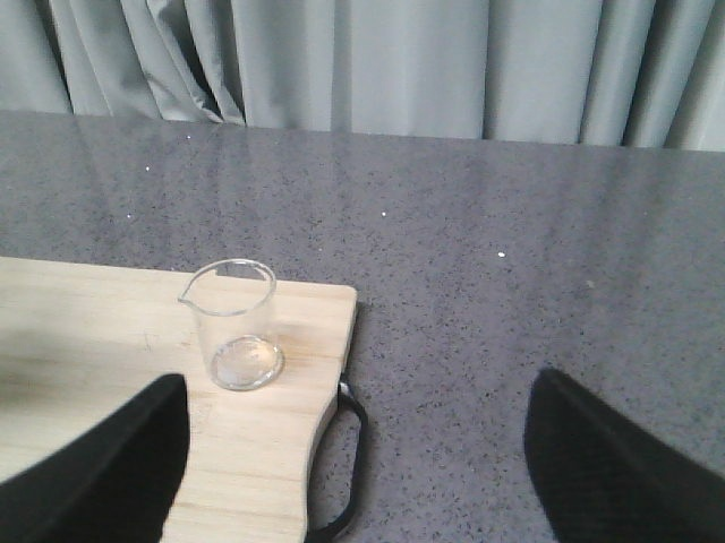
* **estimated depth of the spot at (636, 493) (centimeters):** 7
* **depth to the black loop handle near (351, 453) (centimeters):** 31
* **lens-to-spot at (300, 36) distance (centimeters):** 65
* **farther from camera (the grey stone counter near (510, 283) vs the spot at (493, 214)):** spot at (493, 214)
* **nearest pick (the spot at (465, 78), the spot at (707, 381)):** spot at (707, 381)
